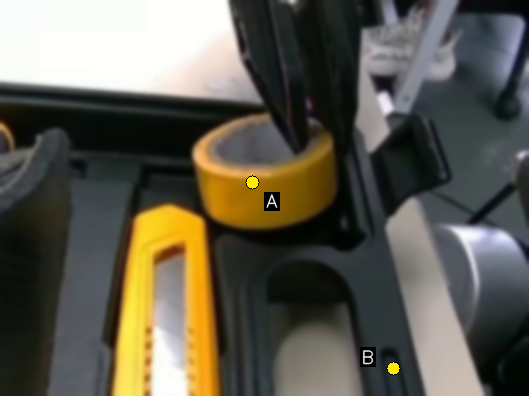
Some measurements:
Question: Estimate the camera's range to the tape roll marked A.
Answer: 20.5 centimeters.

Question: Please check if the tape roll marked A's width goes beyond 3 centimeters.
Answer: Yes.

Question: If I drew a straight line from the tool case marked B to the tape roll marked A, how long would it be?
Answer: 7.0 centimeters.

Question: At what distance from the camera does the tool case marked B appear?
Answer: 17.8 centimeters.

